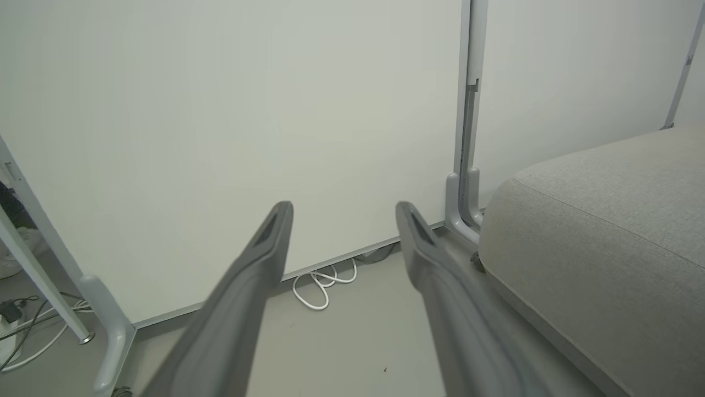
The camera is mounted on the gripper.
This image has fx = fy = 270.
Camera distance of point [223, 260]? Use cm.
About 66.4cm
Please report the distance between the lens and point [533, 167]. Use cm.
About 56.9cm
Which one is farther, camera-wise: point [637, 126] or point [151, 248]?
Point [637, 126]
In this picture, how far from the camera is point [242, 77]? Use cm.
About 53.3cm
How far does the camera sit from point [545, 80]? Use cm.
About 80.4cm
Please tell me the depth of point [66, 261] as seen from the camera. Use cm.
About 54.1cm
